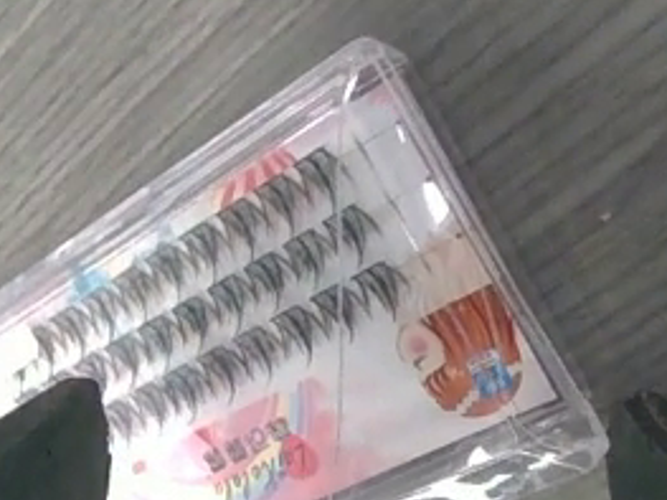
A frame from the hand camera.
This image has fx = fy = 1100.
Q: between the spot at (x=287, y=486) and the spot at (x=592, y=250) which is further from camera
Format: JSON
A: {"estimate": "spot at (x=287, y=486)"}
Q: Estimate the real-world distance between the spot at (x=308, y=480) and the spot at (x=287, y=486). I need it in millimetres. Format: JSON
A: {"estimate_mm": 4}
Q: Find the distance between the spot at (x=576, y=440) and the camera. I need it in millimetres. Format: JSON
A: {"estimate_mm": 153}
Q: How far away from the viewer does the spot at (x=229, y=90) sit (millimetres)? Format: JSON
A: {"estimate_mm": 168}
